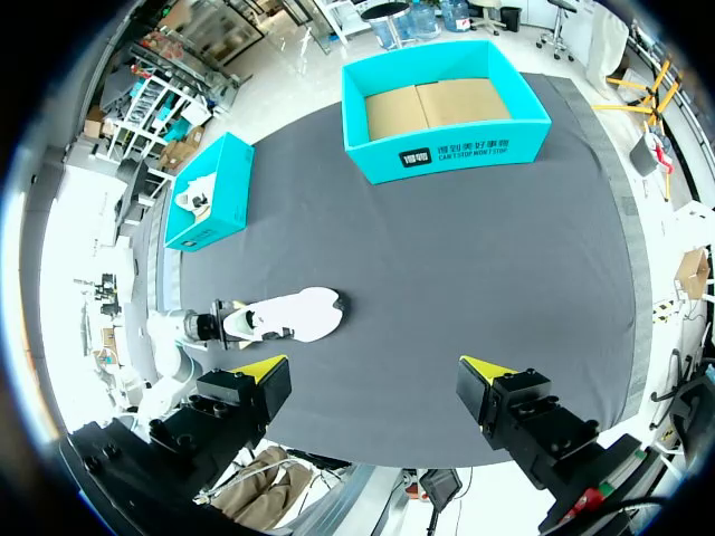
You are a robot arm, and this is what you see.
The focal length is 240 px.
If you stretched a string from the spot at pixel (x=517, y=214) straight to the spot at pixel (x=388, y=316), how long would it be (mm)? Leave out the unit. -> 330
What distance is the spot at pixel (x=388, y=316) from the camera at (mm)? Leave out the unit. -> 457
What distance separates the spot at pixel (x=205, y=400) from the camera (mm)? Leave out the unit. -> 68
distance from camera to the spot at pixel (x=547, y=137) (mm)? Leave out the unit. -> 364
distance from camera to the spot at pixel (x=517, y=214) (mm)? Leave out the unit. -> 389
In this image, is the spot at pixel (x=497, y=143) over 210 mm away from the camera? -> Yes.
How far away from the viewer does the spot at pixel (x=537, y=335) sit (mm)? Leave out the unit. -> 360
